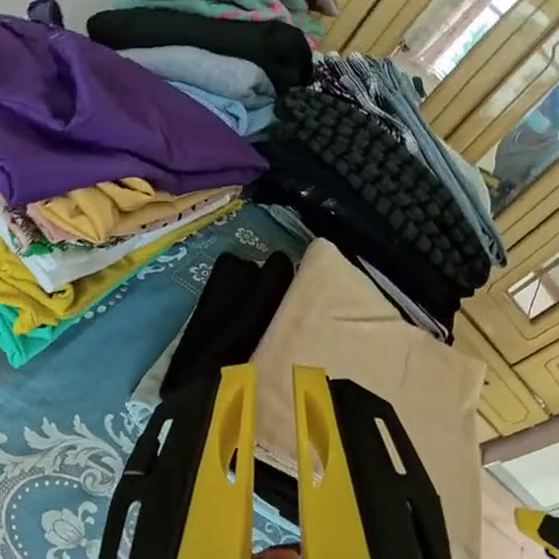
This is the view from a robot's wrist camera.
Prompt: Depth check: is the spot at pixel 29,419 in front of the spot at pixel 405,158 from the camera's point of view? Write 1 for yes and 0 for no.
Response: 1

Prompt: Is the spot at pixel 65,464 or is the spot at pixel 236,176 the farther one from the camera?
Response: the spot at pixel 236,176

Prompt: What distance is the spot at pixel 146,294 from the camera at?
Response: 38.9 cm

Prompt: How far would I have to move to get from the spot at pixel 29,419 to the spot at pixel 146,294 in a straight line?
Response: 19.4 cm

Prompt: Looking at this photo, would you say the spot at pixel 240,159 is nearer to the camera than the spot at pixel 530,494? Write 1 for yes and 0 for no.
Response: 1

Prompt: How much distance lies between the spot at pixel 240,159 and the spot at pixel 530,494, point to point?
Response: 204.5 cm

